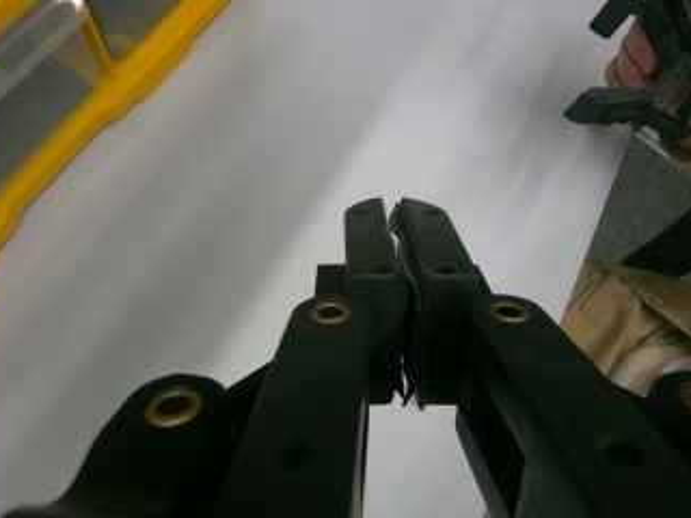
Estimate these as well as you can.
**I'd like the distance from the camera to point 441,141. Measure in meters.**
approx. 0.363 m

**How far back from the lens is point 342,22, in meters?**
approx. 0.373 m

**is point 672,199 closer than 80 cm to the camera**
no

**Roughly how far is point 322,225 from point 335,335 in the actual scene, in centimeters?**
approx. 25.7 cm

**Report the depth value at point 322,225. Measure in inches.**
approx. 12.8 in

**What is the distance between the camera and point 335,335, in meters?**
approx. 0.072 m

